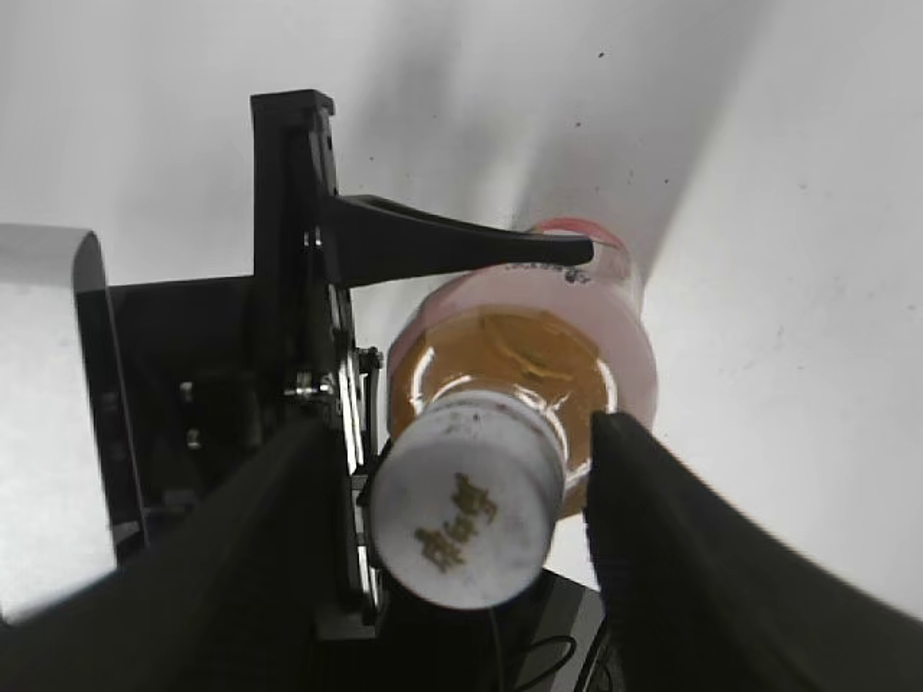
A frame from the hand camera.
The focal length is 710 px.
**Question:** As seen in the frame, should the bottle seen at column 505, row 364 be carried up or down to reach the cap seen at column 469, row 483?
**Answer:** Down.

**Question:** Is the 60 millimeters finger gap too small to fit the cap seen at column 469, row 483? Reply YES or NO.
**Answer:** NO.

